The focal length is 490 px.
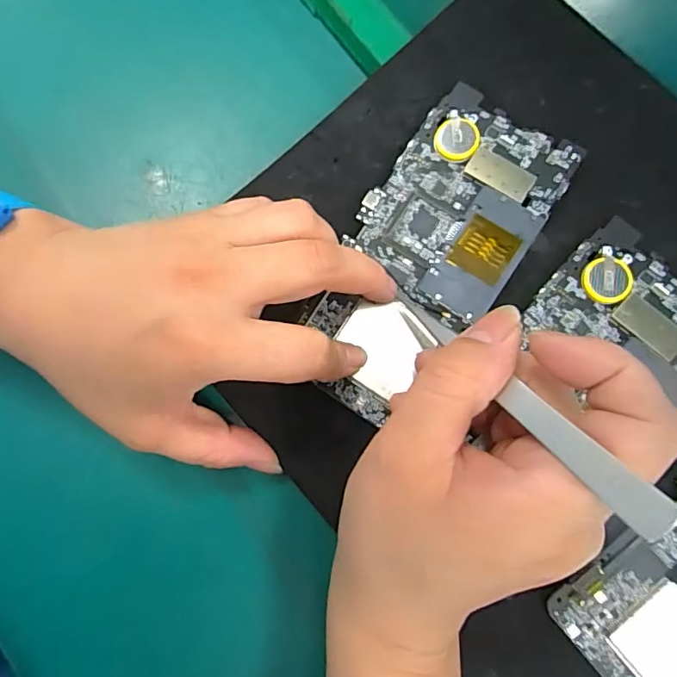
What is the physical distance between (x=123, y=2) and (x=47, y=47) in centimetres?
7.1

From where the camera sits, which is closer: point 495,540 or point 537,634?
point 495,540

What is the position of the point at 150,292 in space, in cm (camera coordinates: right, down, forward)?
(-6.6, -1.6, 17.3)

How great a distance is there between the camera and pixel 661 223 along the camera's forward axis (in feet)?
0.737

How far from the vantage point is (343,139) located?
0.808ft

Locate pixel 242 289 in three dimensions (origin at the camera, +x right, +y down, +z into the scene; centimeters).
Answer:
(-3.5, -1.8, 17.9)

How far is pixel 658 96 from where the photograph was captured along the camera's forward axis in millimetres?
230

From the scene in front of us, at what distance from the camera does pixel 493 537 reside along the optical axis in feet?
0.428

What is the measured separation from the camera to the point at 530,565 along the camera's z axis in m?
0.131

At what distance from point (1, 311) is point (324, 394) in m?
0.130

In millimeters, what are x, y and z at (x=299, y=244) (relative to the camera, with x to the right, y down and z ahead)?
(-15, -36, 186)

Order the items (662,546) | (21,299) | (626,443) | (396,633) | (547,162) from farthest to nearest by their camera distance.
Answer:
(547,162) → (662,546) → (21,299) → (396,633) → (626,443)

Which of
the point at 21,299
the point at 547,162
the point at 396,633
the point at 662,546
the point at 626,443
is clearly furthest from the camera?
the point at 547,162

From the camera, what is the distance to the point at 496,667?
204 millimetres

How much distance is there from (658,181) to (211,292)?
0.204m

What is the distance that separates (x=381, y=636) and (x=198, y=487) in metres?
0.112

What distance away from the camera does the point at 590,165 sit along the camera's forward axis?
0.739 ft

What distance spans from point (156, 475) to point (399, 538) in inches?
5.32

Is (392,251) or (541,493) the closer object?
(541,493)

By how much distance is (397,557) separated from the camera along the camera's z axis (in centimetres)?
14.5

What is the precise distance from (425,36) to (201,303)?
0.597 ft

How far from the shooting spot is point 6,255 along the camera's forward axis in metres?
0.182

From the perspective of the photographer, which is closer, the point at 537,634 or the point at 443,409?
the point at 443,409
